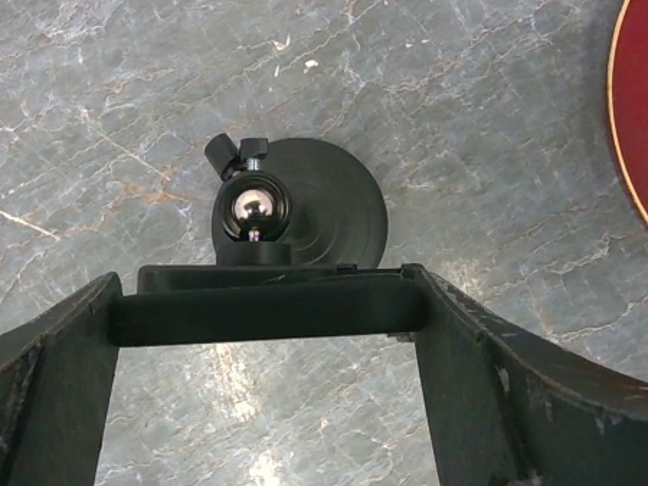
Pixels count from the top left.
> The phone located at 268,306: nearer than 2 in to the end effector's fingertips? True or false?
True.
